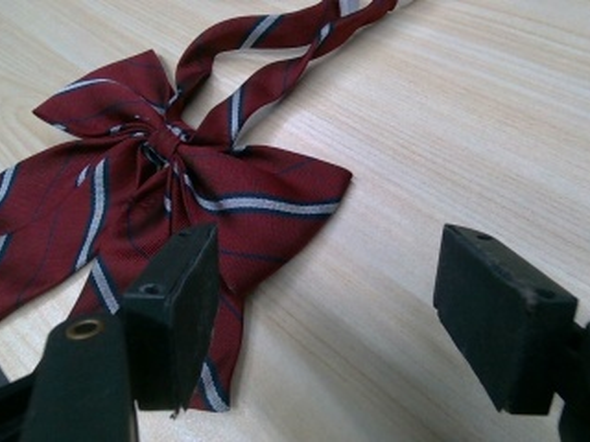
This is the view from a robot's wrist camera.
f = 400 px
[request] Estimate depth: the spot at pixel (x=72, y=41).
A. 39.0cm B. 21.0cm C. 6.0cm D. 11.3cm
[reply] B
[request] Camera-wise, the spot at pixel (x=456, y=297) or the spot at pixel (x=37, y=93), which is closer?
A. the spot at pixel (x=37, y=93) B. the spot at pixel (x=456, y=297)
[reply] B
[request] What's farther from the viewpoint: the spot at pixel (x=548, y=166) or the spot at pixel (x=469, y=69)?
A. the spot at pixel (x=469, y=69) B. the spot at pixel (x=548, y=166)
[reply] A
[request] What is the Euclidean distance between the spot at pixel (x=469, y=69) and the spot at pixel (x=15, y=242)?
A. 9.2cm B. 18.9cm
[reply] B
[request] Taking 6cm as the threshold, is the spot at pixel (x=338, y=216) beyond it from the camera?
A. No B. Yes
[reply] B
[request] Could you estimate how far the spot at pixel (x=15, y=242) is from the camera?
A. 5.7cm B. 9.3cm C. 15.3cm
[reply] C
